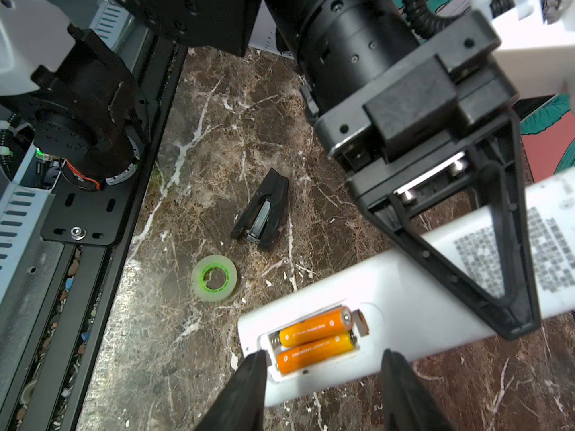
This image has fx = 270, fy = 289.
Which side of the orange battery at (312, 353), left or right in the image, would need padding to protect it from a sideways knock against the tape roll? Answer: Left
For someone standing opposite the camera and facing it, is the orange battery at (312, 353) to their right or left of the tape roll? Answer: Left
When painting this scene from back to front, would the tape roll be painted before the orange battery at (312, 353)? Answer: Yes
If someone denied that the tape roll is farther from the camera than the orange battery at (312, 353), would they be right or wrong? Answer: Wrong
